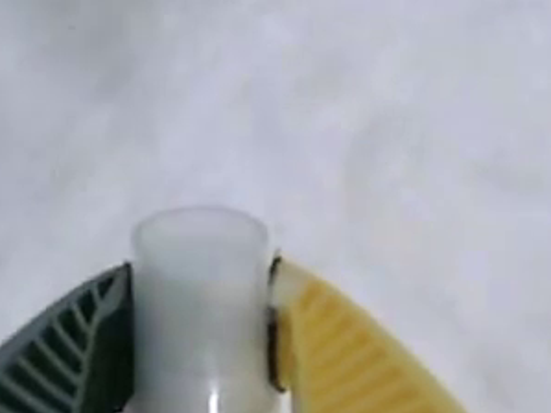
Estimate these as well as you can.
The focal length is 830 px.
Going by depth from the camera, is the surface at (28, 384) the nearer one relative to the surface at (85, 76)? (Y/N) Answer: Y
Work out how far the surface at (292, 65) is from the camera's viewpoint. Give it in mm. Use a full sentence. Answer: In this image, the depth of the surface at (292, 65) is roughly 168 millimeters.
depth of the surface at (78, 240)
Give it in mm. Use a full sentence. Answer: Relative to the camera, the surface at (78, 240) sits at a depth of 176 millimeters.
camera to the surface at (205, 39) distance pls
Give it in mm. Use a full sentence. Answer: The distance between the lens and the surface at (205, 39) is 164 millimeters.
how much behind the surface at (63, 386) is the surface at (465, 334)
Give it in mm. Use a full sentence. Answer: The camera's distance to the surface at (465, 334) is greater than its distance to the surface at (63, 386) by 92 millimeters.
